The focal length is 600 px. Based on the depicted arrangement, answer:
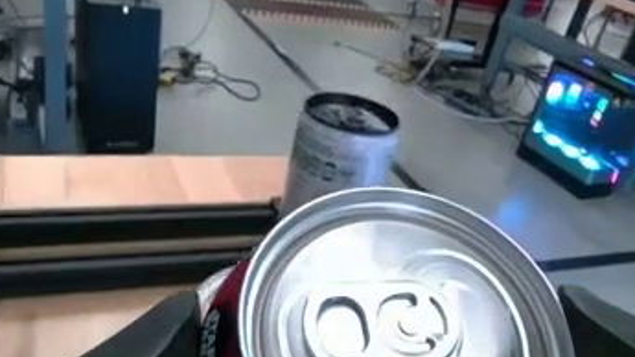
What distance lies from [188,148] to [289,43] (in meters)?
1.84

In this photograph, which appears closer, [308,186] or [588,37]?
[308,186]

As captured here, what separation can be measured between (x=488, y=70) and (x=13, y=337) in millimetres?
3723

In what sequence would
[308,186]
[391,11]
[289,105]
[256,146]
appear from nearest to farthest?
1. [308,186]
2. [256,146]
3. [289,105]
4. [391,11]

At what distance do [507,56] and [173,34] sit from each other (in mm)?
2109

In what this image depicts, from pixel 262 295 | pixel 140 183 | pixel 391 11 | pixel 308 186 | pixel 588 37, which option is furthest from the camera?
pixel 391 11

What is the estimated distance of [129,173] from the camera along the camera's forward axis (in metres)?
0.52

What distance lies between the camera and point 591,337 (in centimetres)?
9.0

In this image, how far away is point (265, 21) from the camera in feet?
14.66

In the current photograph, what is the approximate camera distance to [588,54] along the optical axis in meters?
3.10

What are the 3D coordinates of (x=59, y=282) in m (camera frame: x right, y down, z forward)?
(-0.164, 0.066, 0.378)

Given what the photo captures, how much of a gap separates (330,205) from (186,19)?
4.22m

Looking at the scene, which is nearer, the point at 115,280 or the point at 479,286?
the point at 479,286

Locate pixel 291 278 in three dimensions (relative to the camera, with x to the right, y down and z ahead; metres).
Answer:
(-0.004, 0.016, 0.096)

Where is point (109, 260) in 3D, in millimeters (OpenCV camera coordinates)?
(-136, 54, 389)

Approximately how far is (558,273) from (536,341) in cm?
228.1

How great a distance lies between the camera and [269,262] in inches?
3.78

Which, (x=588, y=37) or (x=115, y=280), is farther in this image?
(x=588, y=37)

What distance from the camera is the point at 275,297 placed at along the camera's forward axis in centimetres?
9.3

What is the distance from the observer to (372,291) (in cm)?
9.5

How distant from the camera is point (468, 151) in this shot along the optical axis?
121.01 inches

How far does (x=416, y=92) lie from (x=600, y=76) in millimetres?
1172

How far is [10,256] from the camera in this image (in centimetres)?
37.8
